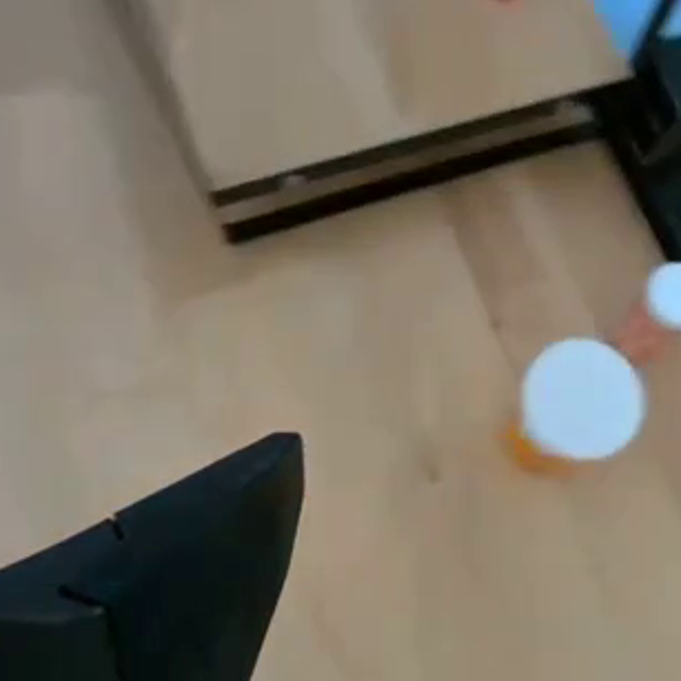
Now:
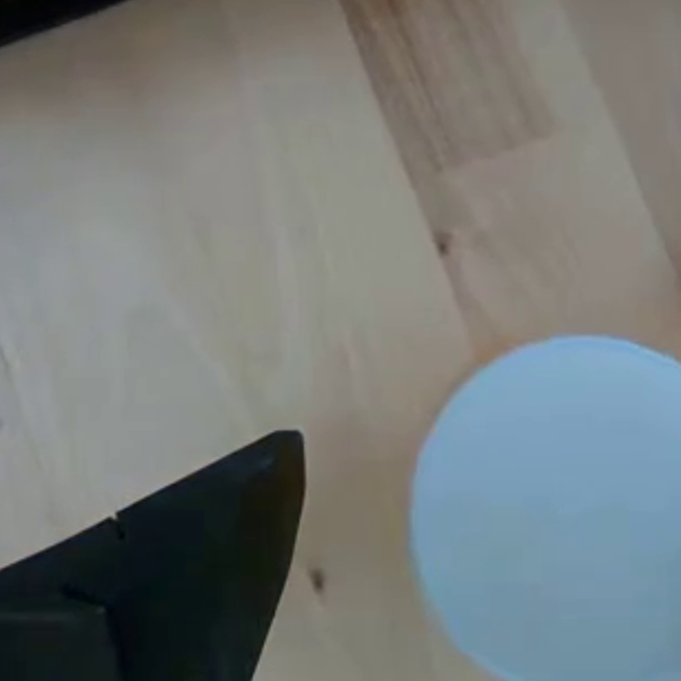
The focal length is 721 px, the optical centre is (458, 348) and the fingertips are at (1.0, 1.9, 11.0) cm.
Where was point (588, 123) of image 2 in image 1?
[563, 276]
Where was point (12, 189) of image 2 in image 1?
[291, 292]
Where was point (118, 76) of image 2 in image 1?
[345, 245]
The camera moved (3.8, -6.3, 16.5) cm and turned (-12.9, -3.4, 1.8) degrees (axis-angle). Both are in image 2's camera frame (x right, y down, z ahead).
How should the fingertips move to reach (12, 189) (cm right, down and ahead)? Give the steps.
Same point in image 1: (291, 292)
Lens distortion: small
With the camera's turn undone = (291, 292) rotated by (12.9, 3.4, -1.8) degrees = (325, 130)
Shift in x = 325 - 12 = 313 px
Pixels from centre = 325 - 458 = -133 px
Depth = (focal length · move right - pixels from centre · move ahead) / shift = (721 · 3.8 - (-133) · 16.5) / 313 = (2739.8 - (-2194.5)) / 313 = 4934.3 / 313 = 15.8 cm
Right of the camera = (x - centre x) · depth / focal length = (12 - 458) · 15.8 / 721 = -9.8 cm
Down from the camera = (y - centre y) · depth / focal length = (189 - 348) · 15.8 / 721 = -3.5 cm
From the fingertips = (right, down, depth) - fingertips = (-9.8, -3.5, 15.8) - (1.0, 1.9, 11.0) = (-10.8, -5.4, 4.8) cm
Between the fingers? no
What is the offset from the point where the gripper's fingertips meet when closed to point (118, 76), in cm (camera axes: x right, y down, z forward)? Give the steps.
Same point in image 1: (345, 245)
Lens distortion: small
With the camera's turn undone = (345, 245) rotated by (12.9, 3.4, -1.8) degrees = (377, 76)
Shift in x = 377 - 118 = 259 px
Pixels from centre = 377 - 458 = -81 px
Depth = (focal length · move right - pixels from centre · move ahead) / shift = (721 · 3.8 - (-81) · 16.5) / 259 = (2739.8 - (-1336.5)) / 259 = 4076.3 / 259 = 15.7 cm
Right of the camera = (x - centre x) · depth / focal length = (118 - 458) · 15.7 / 721 = -7.4 cm
Down from the camera = (y - centre y) · depth / focal length = (76 - 348) · 15.7 / 721 = -5.9 cm
From the fingertips = (right, down, depth) - fingertips = (-7.4, -5.9, 15.7) - (1.0, 1.9, 11.0) = (-8.4, -7.8, 4.7) cm
Between the fingers? no
